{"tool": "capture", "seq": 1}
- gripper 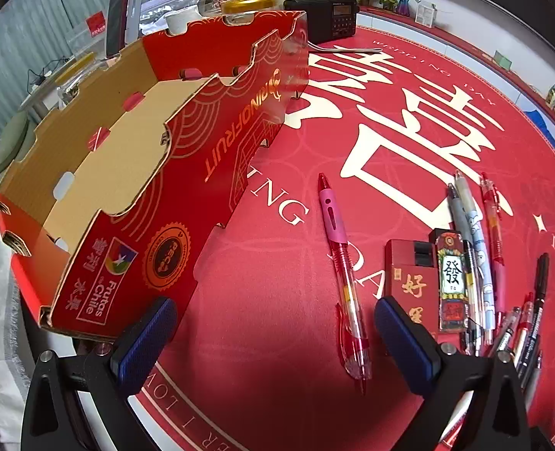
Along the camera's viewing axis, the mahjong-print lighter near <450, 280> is 112 mm out.
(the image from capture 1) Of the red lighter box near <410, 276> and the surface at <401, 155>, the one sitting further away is the surface at <401, 155>.
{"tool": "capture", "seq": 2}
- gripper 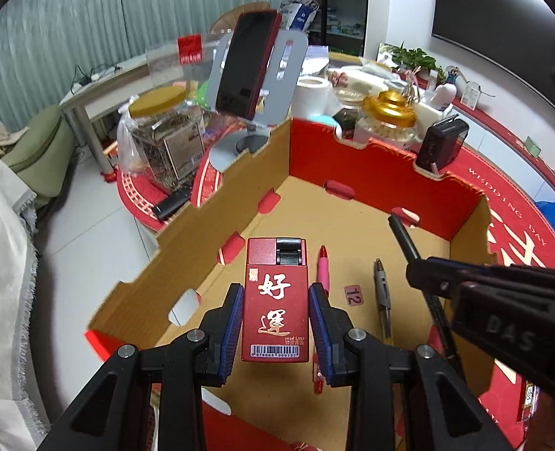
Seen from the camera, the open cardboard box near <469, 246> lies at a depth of 188 mm.
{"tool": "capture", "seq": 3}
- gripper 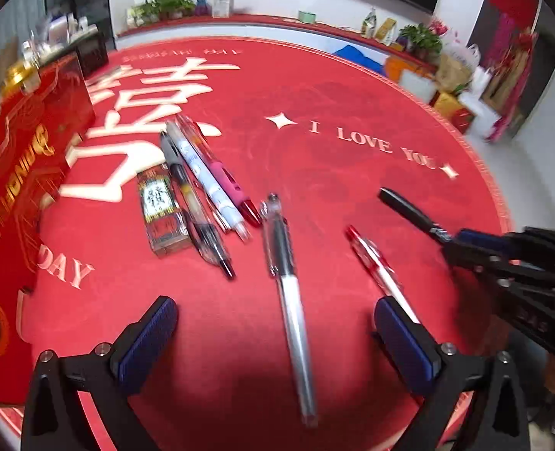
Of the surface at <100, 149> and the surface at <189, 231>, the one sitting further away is the surface at <100, 149>.
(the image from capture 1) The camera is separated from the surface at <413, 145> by 178 mm.
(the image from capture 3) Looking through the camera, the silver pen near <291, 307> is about 113 mm away.
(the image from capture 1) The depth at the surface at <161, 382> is 110 mm.
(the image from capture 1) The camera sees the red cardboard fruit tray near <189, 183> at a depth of 103 mm.
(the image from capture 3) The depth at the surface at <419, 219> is 157 mm.
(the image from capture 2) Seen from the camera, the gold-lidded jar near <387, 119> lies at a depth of 291 mm.
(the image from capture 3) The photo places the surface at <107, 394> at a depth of 41 mm.
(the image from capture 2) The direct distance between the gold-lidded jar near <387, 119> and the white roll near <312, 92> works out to 121 mm.
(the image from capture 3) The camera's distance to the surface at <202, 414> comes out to 84 mm.
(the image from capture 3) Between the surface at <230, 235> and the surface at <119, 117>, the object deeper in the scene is the surface at <119, 117>.
